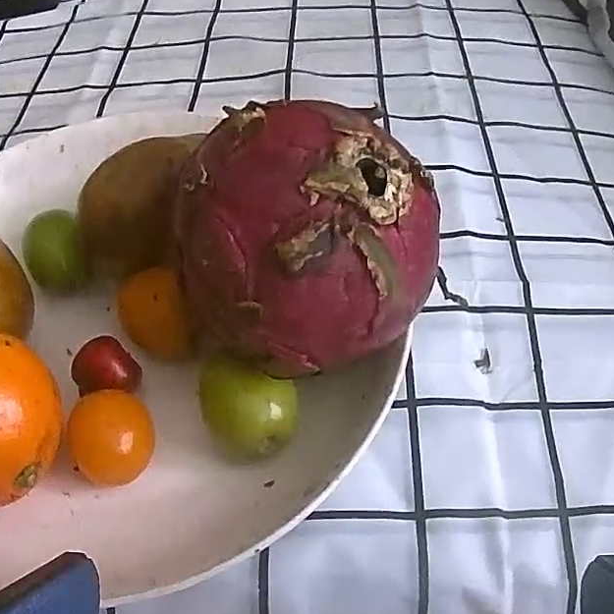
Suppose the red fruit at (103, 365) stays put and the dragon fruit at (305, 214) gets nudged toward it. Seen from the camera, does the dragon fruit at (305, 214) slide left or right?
left
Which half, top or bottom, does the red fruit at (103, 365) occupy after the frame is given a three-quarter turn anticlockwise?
top
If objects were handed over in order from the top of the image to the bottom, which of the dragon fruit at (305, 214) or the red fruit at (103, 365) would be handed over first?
the dragon fruit
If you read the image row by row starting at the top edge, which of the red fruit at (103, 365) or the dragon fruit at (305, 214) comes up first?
the dragon fruit
